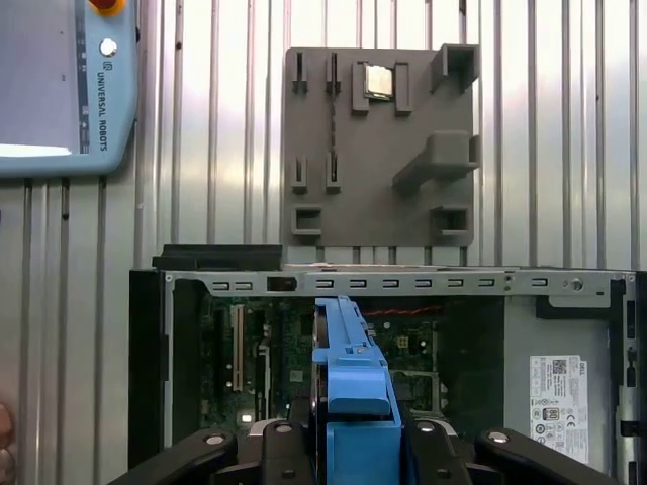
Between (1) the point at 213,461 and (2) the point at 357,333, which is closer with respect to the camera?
(1) the point at 213,461

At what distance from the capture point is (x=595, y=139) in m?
0.456

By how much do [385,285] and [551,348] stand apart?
0.133 m

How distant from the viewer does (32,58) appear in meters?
0.405

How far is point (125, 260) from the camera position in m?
0.435

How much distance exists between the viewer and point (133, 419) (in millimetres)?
259

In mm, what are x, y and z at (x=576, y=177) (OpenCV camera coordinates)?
(292, -80, 453)

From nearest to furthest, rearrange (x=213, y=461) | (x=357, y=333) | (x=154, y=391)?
1. (x=213, y=461)
2. (x=357, y=333)
3. (x=154, y=391)

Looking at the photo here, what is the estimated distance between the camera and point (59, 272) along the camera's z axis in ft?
1.420

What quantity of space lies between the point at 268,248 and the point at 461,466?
0.738 feet

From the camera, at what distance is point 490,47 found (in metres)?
0.455

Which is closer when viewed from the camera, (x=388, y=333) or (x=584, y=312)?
(x=584, y=312)

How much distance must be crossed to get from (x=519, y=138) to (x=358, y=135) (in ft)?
0.607

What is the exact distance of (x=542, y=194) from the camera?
1.480 feet

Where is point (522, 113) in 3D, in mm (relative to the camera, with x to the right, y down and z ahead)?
(229, -152, 453)

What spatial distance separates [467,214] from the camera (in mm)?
402

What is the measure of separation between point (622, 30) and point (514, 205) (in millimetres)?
243

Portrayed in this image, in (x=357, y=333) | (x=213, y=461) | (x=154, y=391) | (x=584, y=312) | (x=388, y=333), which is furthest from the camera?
(x=388, y=333)

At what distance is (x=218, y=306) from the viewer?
416 mm

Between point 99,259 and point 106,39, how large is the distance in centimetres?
22.7

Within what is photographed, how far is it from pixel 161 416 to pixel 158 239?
8.77 inches

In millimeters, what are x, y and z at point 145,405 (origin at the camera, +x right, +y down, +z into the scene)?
(-115, 104, 260)

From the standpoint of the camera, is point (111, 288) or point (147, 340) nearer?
point (147, 340)
